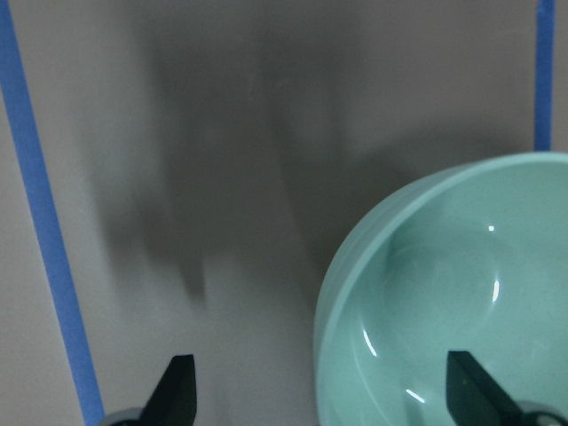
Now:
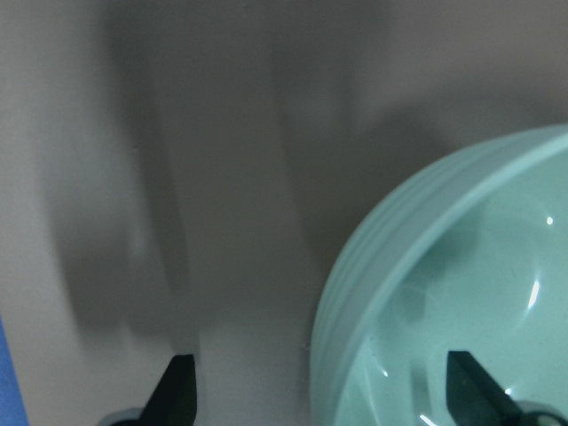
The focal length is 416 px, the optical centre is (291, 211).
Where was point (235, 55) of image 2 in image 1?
[248, 121]
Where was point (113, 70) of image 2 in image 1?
[158, 139]
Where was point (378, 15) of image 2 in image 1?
[357, 81]
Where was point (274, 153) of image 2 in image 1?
[283, 192]
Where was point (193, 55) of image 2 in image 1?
[217, 123]
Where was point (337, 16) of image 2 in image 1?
[325, 85]
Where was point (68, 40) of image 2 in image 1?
[125, 120]
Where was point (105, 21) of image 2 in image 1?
[151, 105]
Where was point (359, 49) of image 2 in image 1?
[344, 107]
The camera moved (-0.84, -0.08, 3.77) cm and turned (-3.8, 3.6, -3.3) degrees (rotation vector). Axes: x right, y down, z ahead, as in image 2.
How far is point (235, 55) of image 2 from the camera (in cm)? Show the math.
Same point in image 1: (248, 121)
Lens distortion: small
Corrected for the turn = (248, 121) rotated by (3.8, -3.6, 3.3) degrees = (227, 88)
Disparity in y = 88 - 55 = 33 px
Pixels from centre = 88 - 211 = -123 px
Depth = (focal length * move down - pixels from centre * move ahead) / disparity = (416 * (-0.08) - (-123) * 3.77) / 33 = (-33.28 - (-463.71)) / 33 = 430.43 / 33 = 13.0 cm
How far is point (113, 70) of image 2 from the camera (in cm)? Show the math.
Same point in image 1: (158, 139)
Lens distortion: small
Corrected for the turn = (158, 139) rotated by (3.8, -3.6, 3.3) degrees = (132, 100)
Disparity in y = 100 - 70 = 30 px
Pixels from centre = 100 - 211 = -111 px
Depth = (focal length * move down - pixels from centre * move ahead) / disparity = (416 * (-0.08) - (-111) * 3.77) / 30 = (-33.28 - (-418.47)) / 30 = 385.19 / 30 = 12.8 cm
